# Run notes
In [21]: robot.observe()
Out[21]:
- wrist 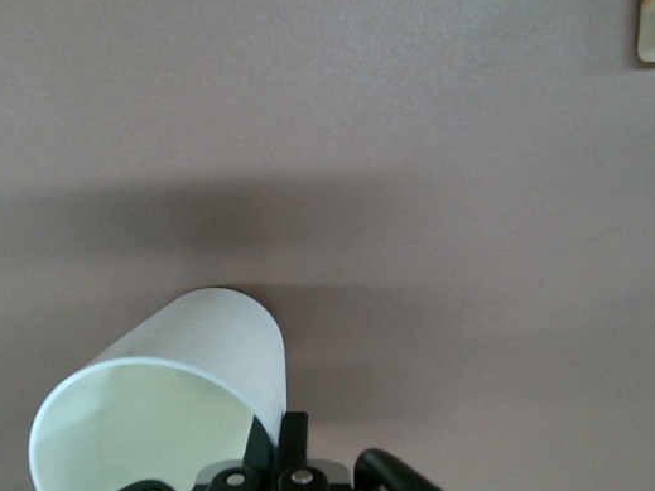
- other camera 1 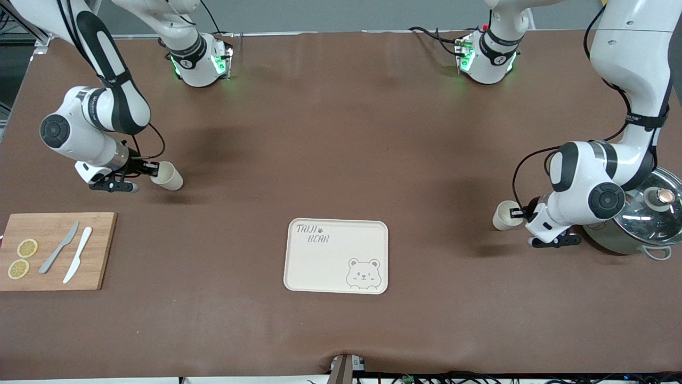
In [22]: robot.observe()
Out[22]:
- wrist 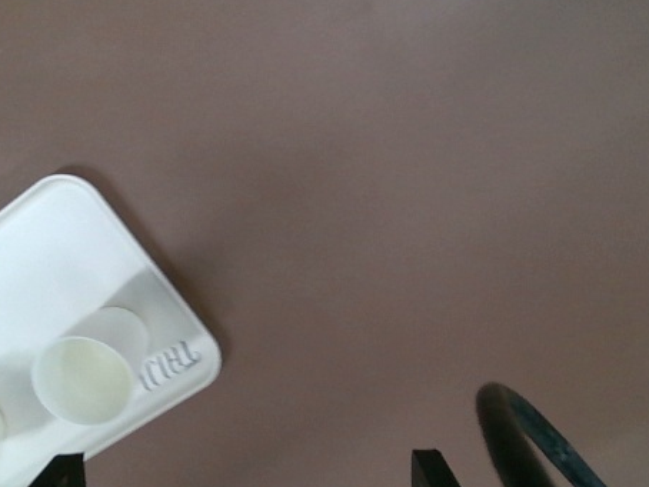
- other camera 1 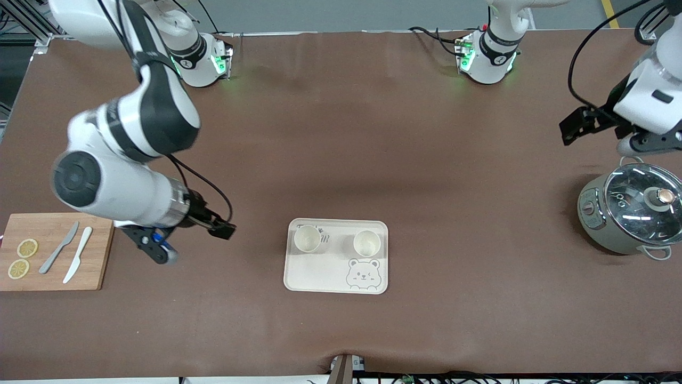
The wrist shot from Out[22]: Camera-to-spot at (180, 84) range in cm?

About 41.5cm.

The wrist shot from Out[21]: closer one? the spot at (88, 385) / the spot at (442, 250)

The spot at (88, 385).

